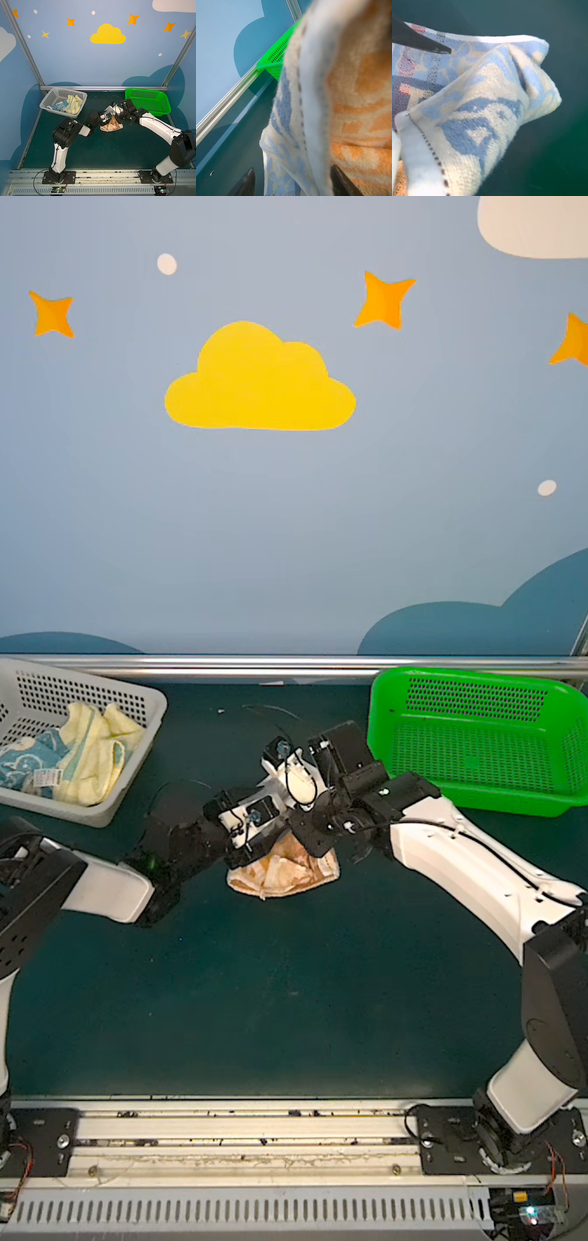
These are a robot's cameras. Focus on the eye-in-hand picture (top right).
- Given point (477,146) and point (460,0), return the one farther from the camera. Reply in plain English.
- Point (460,0), I'd say.
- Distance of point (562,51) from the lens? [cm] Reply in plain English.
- Around 31.9 centimetres.
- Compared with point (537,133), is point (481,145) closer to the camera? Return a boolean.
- True
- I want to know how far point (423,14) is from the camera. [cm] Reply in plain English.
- Around 26.5 centimetres.
